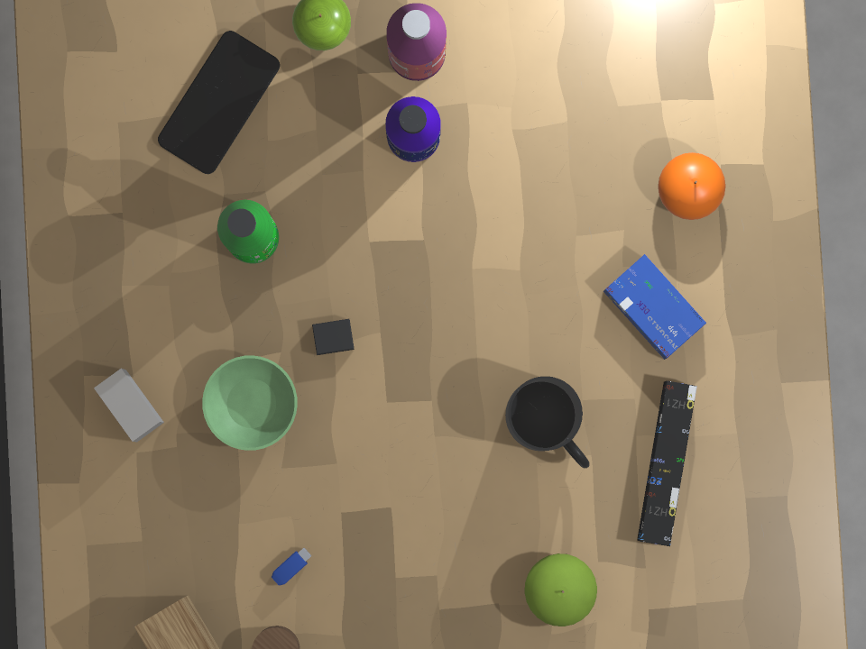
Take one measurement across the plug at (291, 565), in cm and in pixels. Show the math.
True size: about 4.9 cm
Opposite edges: (275, 580), (307, 551)
Size in pixels = sqrt((307 - 275)^2 + (580 - 551)^2) = 43 px
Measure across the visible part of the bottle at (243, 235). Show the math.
True size: about 5.9 cm
Opposite edges: (229, 250), (267, 212)
Size in pixels = sqrt((267 - 229)^2 + (250 - 212)^2) = 54 px
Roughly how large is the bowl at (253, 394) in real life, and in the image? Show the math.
True size: about 10.7 cm
Opposite edges: (228, 445), (271, 360)
Size in pixels = sqrt((271 - 228)^2 + (445 - 360)^2) = 95 px
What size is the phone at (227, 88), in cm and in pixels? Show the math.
True size: about 15.7 cm
Opposite edges: (182, 160), (255, 45)
Size in pixels = sqrt((255 - 182)^2 + (160 - 45)^2) = 136 px
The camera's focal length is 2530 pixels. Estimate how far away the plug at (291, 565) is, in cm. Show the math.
Distance from the camera = focal length * true size / size in pixels = 2530 * 4.9 / 43 = 288.3 cm
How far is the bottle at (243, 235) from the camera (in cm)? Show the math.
Distance from the camera = focal length * true size / size in pixels = 2530 * 5.9 / 54 = 276.4 cm
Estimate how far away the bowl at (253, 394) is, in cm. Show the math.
Distance from the camera = focal length * true size / size in pixels = 2530 * 10.7 / 95 = 285.0 cm
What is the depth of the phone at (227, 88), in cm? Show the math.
Distance from the camera = focal length * true size / size in pixels = 2530 * 15.7 / 136 = 292.1 cm
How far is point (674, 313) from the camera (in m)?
2.864
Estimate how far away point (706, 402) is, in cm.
289.4
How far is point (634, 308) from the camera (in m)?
2.864
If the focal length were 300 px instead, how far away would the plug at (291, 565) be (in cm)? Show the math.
Distance from the camera = focal length * true size / size in pixels = 300 * 4.9 / 43 = 34.2 cm
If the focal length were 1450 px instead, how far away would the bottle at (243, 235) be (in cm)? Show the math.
Distance from the camera = focal length * true size / size in pixels = 1450 * 5.9 / 54 = 158.4 cm
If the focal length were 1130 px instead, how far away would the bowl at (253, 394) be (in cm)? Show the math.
Distance from the camera = focal length * true size / size in pixels = 1130 * 10.7 / 95 = 127.3 cm
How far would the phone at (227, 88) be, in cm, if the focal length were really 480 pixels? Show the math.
Distance from the camera = focal length * true size / size in pixels = 480 * 15.7 / 136 = 55.4 cm
